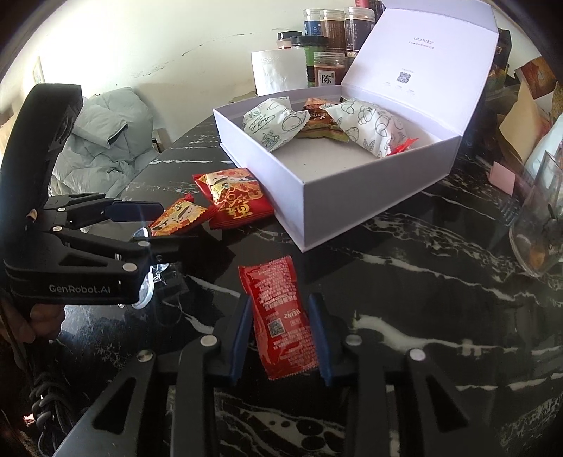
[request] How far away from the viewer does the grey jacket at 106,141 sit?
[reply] 18.4 inches
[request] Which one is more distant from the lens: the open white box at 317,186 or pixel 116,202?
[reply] Pixel 116,202
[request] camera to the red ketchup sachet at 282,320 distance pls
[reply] 4.7 inches
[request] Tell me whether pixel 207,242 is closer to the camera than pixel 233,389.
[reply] No
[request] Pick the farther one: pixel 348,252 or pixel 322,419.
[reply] Pixel 348,252
